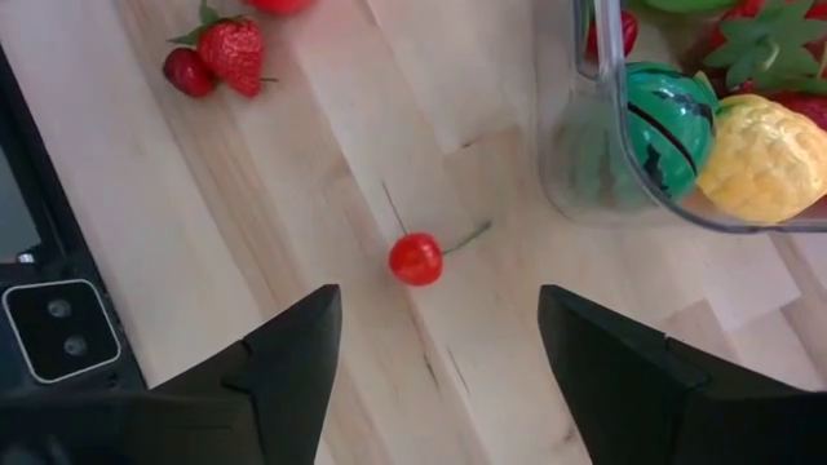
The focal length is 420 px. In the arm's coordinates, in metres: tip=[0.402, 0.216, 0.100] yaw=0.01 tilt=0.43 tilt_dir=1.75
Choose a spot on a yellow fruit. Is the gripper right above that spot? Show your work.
Yellow fruit: pixel (763, 163)
Spot straight below the gripper: (449, 282)
Error right in the image: about 0.126 m
Error up in the image: about 0.051 m
Image right, in the arm's axes = (cos(yaw), sin(yaw)) = (cos(0.01), sin(0.01)) = (1.000, 0.010)
Image up, in the arm's axes = (-sin(yaw), cos(yaw)) = (-0.010, 1.000)
Move = error right * image right + error up * image up = 0.126 * (1.000, 0.010) + 0.051 * (-0.010, 1.000) = (0.125, 0.052) m
Goal = tip + move = (0.402, 0.216) + (0.125, 0.052) = (0.527, 0.268) m
Length of the move = sqrt(0.125^2 + 0.052^2) = 0.135 m
Lined up (within 0.02 m)? 0.135 >= 0.02, so no
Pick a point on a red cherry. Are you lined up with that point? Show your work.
Red cherry: pixel (414, 258)
Spot straight below the gripper: (449, 282)
Error right in the image: about -0.016 m
Error up in the image: about 0.012 m
Image right, in the arm's axes = (cos(yaw), sin(yaw)) = (cos(0.01), sin(0.01)) = (1.000, 0.010)
Image up, in the arm's axes = (-sin(yaw), cos(yaw)) = (-0.010, 1.000)
Move = error right * image right + error up * image up = -0.016 * (1.000, 0.010) + 0.012 * (-0.010, 1.000) = (-0.016, 0.012) m
Goal = tip + move = (0.402, 0.216) + (-0.016, 0.012) = (0.386, 0.228) m
Length of the move = sqrt((-0.016)^2 + 0.012^2) = 0.02000 m
Lined up (within 0.02 m)? 0.02000 >= 0.02, so no
